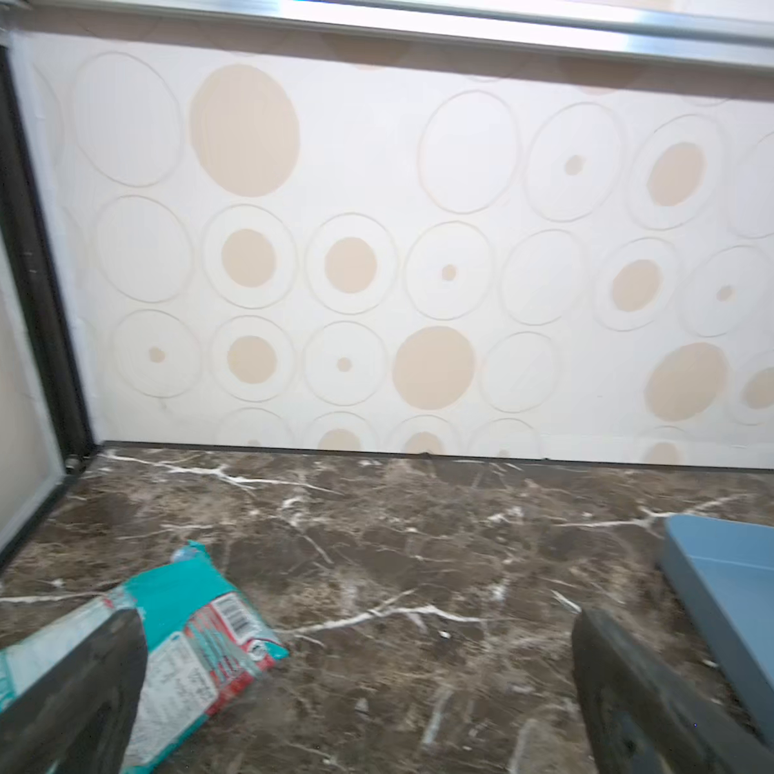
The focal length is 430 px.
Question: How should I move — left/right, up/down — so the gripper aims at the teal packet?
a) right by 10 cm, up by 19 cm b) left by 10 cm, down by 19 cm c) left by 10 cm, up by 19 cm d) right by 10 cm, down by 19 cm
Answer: b

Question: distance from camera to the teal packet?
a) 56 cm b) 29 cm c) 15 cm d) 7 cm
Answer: b

